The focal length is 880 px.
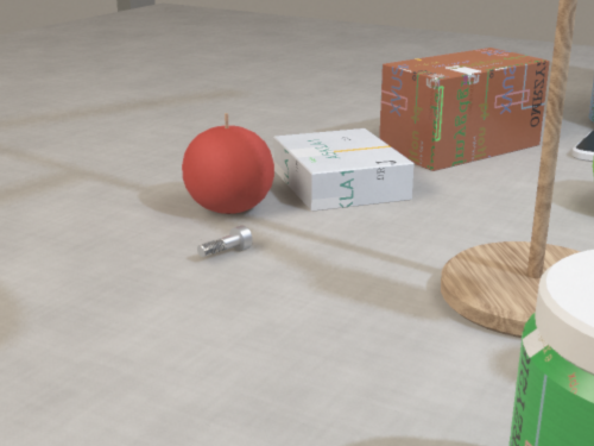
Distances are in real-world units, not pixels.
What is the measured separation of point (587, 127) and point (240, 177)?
38.6 cm

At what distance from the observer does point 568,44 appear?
1.413 ft

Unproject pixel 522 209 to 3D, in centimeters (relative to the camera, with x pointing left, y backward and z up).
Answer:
(-15.7, -61.3, 0.9)

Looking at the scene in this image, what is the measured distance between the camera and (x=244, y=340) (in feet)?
1.453

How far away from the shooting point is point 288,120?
82.7 centimetres

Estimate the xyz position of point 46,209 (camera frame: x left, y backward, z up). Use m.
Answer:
(0.173, -0.613, 0.009)

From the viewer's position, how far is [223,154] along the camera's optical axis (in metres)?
0.573

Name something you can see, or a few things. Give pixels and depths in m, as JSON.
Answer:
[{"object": "box", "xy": [342, 169], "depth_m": 0.606}]

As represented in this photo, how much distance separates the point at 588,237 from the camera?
0.567 metres

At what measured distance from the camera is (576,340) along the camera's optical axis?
251 mm

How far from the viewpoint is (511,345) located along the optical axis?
43.8 cm

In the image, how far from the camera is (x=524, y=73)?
714mm
